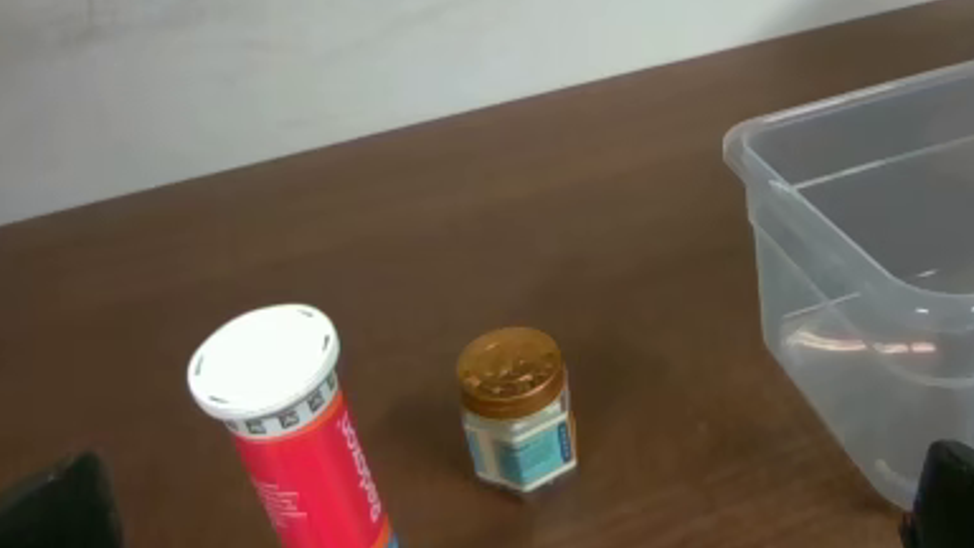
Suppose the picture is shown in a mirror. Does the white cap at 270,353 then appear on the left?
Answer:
no
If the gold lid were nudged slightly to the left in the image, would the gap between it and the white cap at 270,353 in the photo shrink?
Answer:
yes
